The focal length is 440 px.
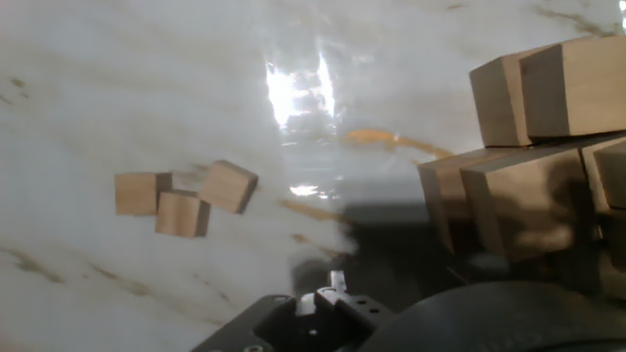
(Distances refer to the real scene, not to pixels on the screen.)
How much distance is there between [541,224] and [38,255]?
363 millimetres

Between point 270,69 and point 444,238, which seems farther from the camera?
point 270,69

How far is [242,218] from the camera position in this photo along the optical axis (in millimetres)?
348

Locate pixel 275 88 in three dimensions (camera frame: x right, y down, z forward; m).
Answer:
(-0.034, -0.069, 0.340)

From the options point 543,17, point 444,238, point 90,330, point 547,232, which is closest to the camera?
point 547,232

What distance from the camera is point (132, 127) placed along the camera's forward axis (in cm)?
34.5

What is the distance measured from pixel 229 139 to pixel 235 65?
0.187ft

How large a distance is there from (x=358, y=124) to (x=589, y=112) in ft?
0.52

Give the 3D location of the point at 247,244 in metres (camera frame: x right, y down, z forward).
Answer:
(-0.056, 0.053, 0.349)

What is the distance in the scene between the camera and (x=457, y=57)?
0.34 m

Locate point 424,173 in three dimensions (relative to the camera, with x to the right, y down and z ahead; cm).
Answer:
(7.6, -0.3, 32.3)

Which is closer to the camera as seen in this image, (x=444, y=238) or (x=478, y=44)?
(x=444, y=238)

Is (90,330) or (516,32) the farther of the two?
(90,330)

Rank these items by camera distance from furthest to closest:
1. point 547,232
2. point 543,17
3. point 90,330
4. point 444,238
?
point 90,330, point 543,17, point 444,238, point 547,232

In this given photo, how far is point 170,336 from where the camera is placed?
0.36 m

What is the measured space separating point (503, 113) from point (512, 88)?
0.02 metres

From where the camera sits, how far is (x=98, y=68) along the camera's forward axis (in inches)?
13.50

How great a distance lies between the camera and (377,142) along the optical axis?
1.119 feet

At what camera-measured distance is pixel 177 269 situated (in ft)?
1.16

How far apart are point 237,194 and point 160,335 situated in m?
0.14

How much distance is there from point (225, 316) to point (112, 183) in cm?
13.7

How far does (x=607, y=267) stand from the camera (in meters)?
0.23

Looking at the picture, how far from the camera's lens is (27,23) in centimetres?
34.2
